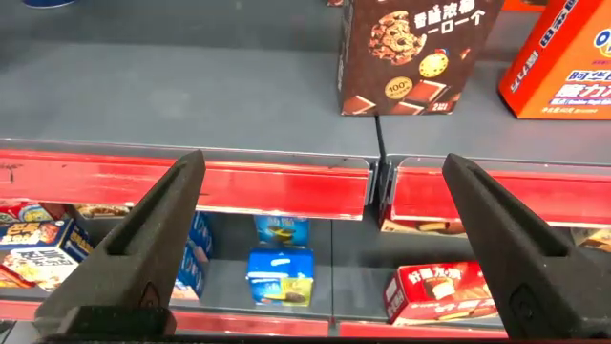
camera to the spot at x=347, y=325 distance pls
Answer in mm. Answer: It's 549 mm away.
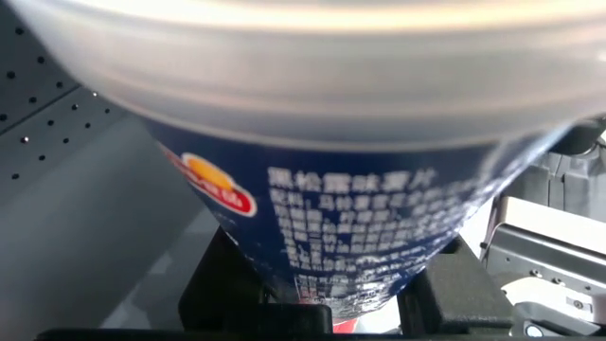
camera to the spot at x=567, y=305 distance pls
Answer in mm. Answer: It's 358 mm away.
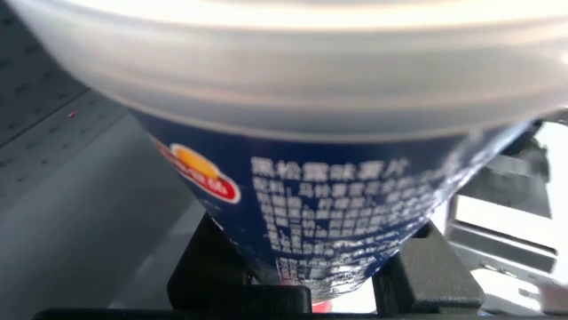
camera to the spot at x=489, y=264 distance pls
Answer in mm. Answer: It's 411 mm away.
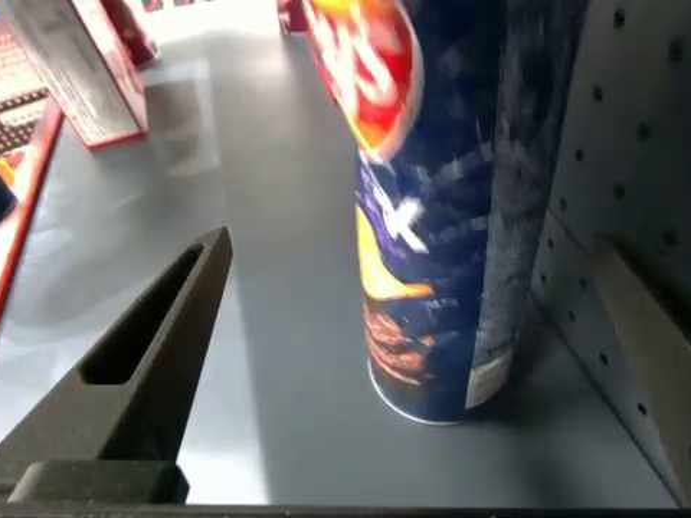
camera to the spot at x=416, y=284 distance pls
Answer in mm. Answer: It's 147 mm away.
